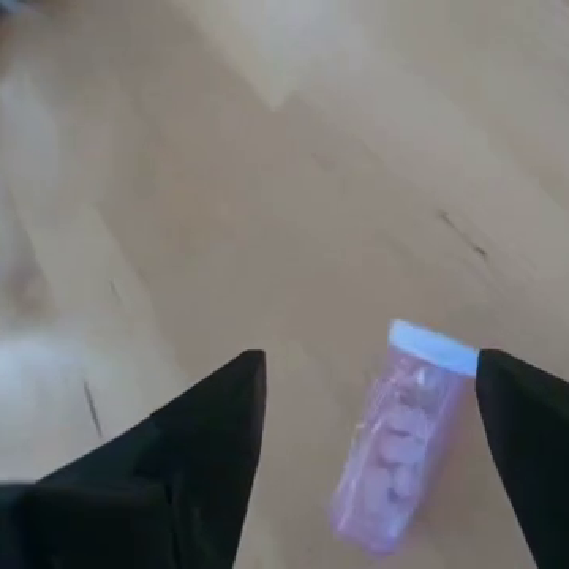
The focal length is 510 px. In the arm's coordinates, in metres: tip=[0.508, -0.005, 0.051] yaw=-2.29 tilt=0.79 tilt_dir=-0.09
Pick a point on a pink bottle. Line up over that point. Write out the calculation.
Pink bottle: at (402, 435)
Where the gripper would land: (459, 383)
Offset right in the image: about -0.019 m
Offset up in the image: about -0.015 m
Image right, in the arm's axes = (cos(yaw), sin(yaw)) = (cos(-2.29), sin(-2.29)) = (-0.659, -0.752)
Image up, in the arm's axes = (-sin(yaw), cos(yaw)) = (0.752, -0.659)
Move = offset right * image right + offset up * image up = -0.019 * (-0.659, -0.752) + (-0.015) * (0.752, -0.659) = (0.001, 0.024) m
Target = tip + move = (0.508, -0.005) + (0.001, 0.024) = (0.509, 0.019) m
Distance to move = sqrt(0.001^2 + 0.024^2) = 0.024 m
Lined up already (within 0.02 m)? 0.024 >= 0.02, so no
